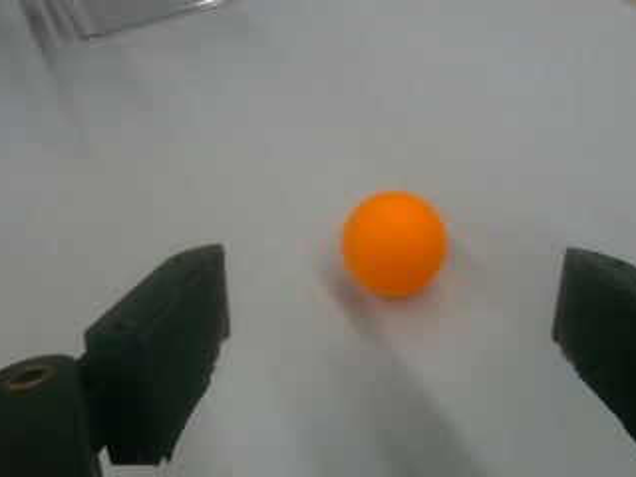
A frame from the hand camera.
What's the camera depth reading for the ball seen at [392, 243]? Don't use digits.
fifteen centimetres
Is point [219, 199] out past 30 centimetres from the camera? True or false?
false
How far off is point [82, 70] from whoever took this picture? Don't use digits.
twenty-eight centimetres
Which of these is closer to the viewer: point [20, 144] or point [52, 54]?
point [20, 144]
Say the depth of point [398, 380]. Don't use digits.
sixteen centimetres
